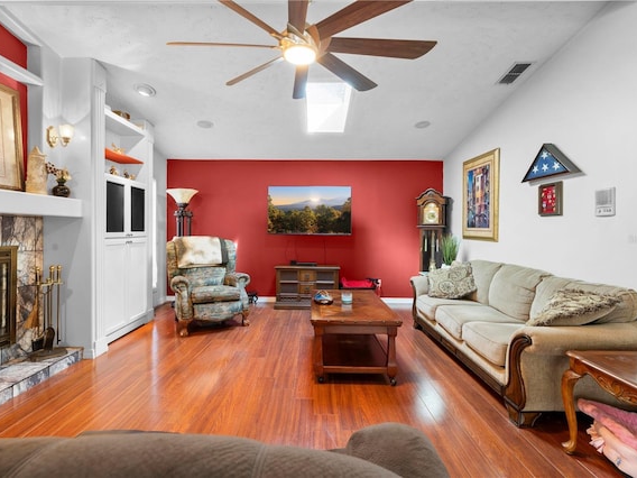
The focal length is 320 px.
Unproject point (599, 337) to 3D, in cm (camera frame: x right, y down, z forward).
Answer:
(171, 60, 201)

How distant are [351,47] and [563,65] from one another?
7.36 ft

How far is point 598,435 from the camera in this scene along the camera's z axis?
1.94m

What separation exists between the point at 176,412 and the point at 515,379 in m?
2.26

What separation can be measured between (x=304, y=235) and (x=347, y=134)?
177cm

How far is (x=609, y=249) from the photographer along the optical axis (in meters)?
2.57

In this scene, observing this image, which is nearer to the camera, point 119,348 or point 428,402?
point 428,402

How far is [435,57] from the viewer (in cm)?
322

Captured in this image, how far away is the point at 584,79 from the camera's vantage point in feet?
9.07

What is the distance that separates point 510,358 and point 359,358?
126 cm

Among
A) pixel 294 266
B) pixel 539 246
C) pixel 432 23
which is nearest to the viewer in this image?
pixel 432 23

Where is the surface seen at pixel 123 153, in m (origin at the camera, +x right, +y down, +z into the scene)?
(-2.48, -1.09, 3.99)

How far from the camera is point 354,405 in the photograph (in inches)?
90.0

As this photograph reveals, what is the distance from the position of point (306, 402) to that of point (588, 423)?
1.90 meters

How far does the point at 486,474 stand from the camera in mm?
1686

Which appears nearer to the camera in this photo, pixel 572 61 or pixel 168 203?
pixel 572 61

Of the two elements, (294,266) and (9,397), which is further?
(294,266)

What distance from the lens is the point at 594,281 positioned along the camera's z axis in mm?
2689

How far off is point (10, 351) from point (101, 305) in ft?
2.40

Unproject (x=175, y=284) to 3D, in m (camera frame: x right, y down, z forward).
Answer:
(-1.70, 0.54, 3.74)

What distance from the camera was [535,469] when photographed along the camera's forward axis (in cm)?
174

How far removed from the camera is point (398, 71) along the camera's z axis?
3.43m

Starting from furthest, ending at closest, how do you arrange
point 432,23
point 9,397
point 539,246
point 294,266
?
1. point 294,266
2. point 539,246
3. point 432,23
4. point 9,397
